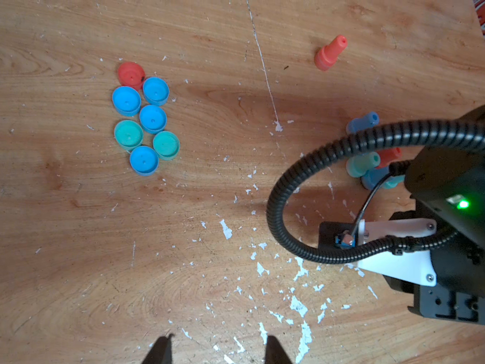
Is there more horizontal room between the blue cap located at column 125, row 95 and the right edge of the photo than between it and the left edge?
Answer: yes
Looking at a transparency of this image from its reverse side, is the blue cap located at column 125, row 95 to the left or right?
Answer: right
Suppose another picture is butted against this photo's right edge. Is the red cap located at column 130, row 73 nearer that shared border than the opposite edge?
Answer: no
